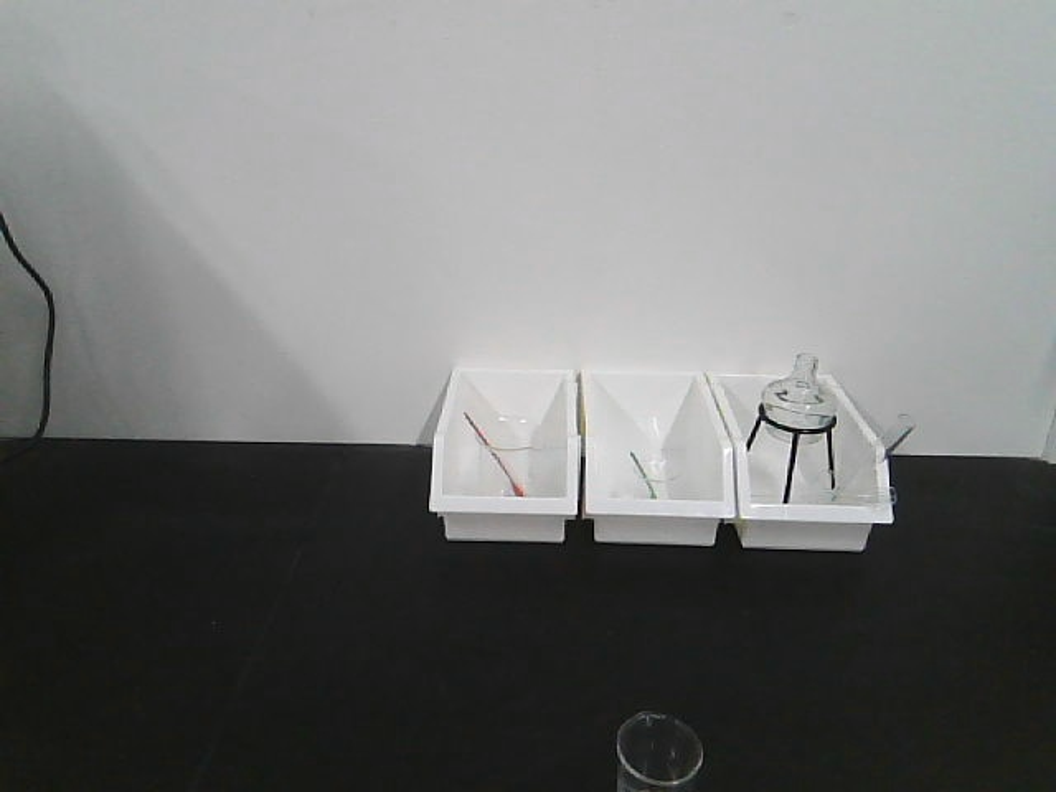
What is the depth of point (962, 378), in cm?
101.1
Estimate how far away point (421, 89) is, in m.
0.899
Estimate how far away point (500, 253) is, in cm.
96.9
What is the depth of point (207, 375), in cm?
104.8
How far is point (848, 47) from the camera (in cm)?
86.7
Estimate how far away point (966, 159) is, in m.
0.908
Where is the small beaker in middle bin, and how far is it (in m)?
(649, 474), 0.979 m
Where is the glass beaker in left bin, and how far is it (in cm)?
(507, 441), 104.1 cm
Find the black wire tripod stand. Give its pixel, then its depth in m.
(829, 429), 0.945 m
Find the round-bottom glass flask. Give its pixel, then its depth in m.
(797, 406), 0.901 m
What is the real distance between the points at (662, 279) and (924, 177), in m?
0.313
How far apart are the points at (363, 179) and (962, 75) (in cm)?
66.6
